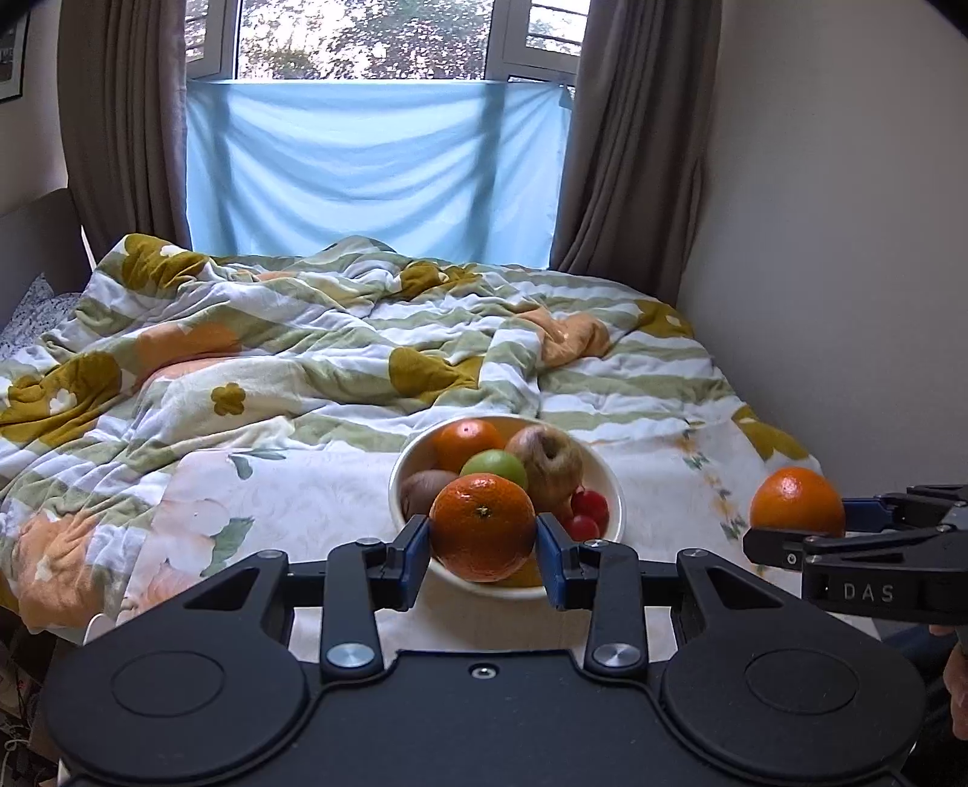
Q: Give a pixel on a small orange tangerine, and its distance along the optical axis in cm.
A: (482, 525), 12.7 cm
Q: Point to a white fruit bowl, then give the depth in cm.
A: (611, 484), 38.7 cm
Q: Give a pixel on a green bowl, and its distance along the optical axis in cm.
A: I can't see the green bowl here.
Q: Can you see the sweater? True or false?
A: False.
